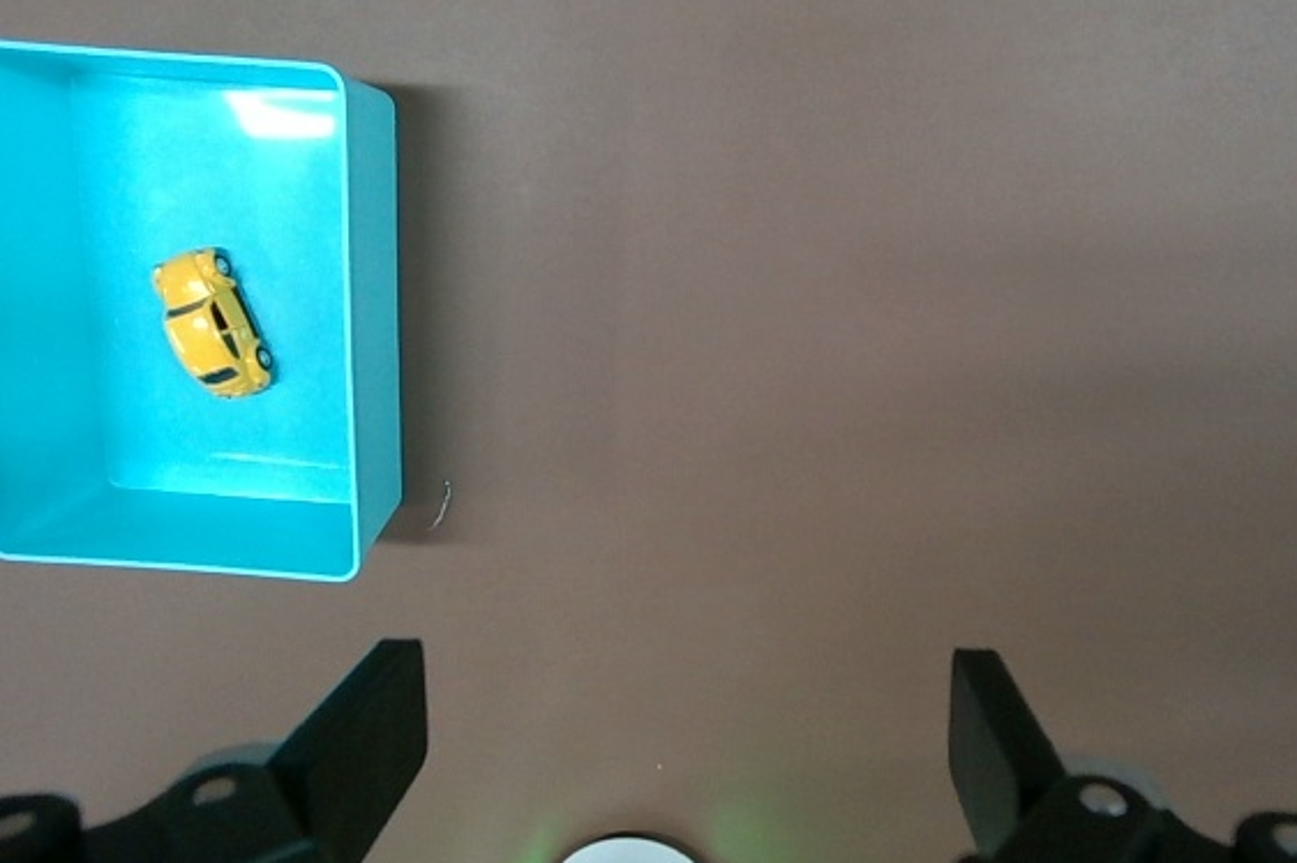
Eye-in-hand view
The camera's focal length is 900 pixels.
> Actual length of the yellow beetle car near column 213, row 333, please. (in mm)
I'd put the yellow beetle car near column 213, row 333 at 105 millimetres.
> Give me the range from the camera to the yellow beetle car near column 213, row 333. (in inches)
Somewhere near 23.8 inches.
